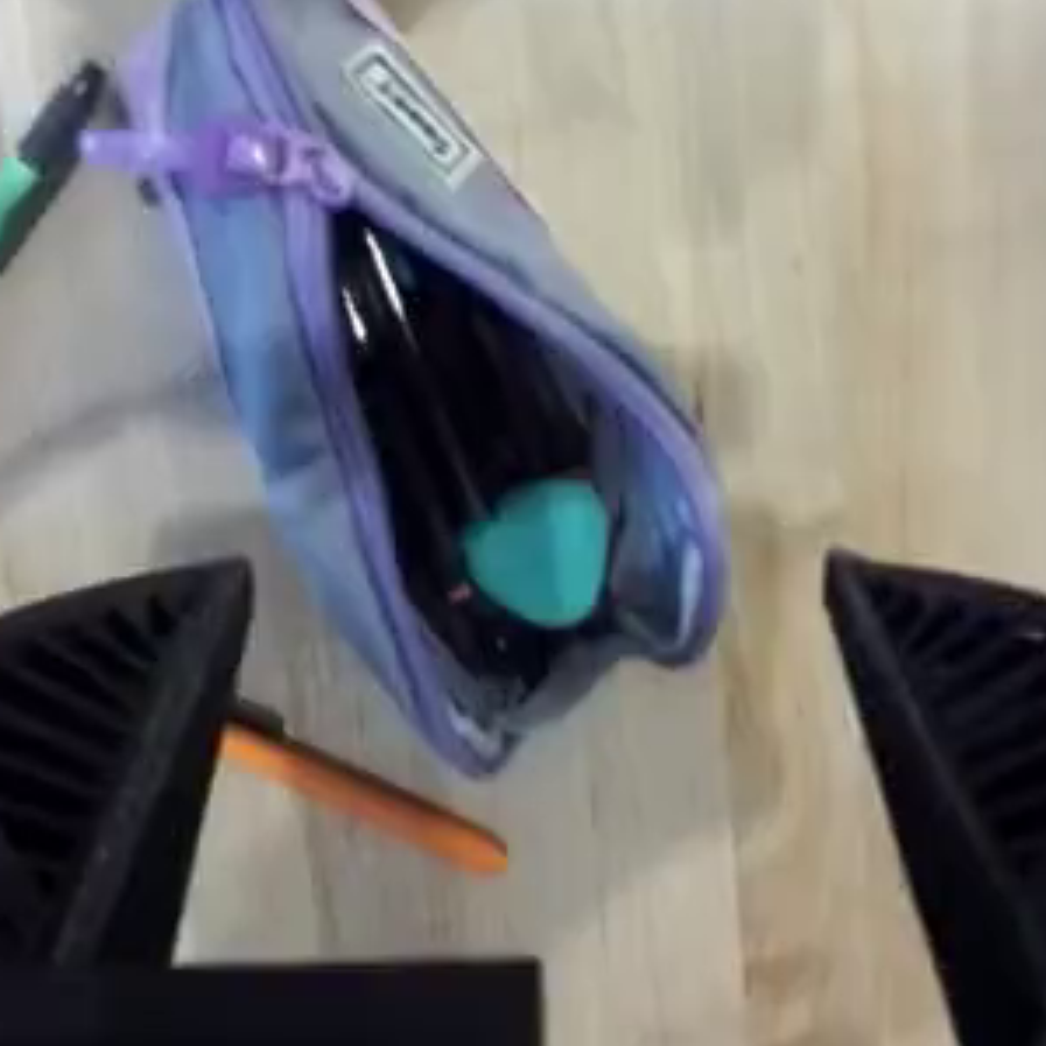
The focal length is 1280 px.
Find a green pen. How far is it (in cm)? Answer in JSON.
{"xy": [29, 176], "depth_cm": 35.0}
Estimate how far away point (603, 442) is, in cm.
35.6
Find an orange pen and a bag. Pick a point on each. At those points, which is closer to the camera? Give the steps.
Orange pen: pixel (264, 750), depth ≈ 38.3 cm
Bag: pixel (292, 127), depth ≈ 28.4 cm
Depths: 28.4 < 38.3
Closer: bag
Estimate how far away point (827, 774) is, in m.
0.42
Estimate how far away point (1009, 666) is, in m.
0.15
